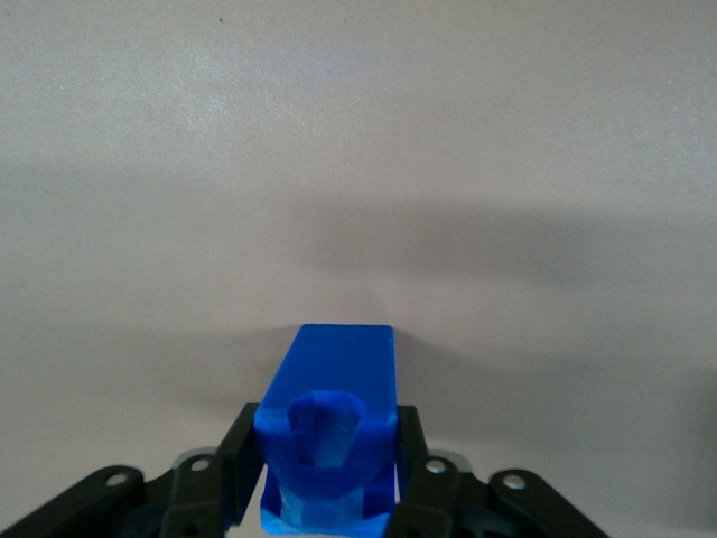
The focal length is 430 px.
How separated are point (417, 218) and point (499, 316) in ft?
0.205

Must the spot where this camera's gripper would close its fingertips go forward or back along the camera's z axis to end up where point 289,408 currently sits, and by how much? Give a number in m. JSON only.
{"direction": "back", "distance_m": 0.019}

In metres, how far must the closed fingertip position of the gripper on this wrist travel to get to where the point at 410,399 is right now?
0.074

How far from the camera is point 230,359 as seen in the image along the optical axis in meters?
0.217

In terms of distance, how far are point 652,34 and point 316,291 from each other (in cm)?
18.3

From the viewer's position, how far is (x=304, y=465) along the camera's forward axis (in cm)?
12.7

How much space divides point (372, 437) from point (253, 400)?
111 mm

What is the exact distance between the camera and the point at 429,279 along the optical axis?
0.205m

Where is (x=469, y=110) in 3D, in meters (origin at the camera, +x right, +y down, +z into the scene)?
(0.047, -0.070, 0.188)

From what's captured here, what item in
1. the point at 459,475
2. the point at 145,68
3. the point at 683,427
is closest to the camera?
the point at 459,475

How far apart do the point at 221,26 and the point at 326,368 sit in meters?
0.151

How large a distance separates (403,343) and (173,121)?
0.149m

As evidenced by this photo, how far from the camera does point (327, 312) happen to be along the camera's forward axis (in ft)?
0.690

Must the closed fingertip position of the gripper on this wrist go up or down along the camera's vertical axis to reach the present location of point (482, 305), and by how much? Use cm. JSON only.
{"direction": "up", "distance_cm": 3.6}

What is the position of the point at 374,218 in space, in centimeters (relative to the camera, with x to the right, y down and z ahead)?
(0.5, -2.4, 20.0)

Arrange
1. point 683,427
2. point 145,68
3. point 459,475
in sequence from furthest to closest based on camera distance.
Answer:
point 683,427
point 145,68
point 459,475

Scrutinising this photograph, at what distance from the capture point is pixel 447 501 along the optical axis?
93mm

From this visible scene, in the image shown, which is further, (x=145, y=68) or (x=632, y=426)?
(x=632, y=426)

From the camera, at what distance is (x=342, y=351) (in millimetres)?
180

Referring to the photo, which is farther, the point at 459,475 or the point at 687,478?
the point at 687,478

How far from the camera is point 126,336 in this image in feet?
0.709

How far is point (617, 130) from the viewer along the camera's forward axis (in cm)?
18.8

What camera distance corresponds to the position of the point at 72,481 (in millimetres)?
236

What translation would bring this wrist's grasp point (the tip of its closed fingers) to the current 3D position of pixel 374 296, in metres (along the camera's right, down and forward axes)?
(0.015, -0.040, 0.053)

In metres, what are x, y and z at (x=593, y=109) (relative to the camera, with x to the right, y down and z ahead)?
(0.100, -0.070, 0.187)

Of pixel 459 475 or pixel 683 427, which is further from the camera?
pixel 683 427
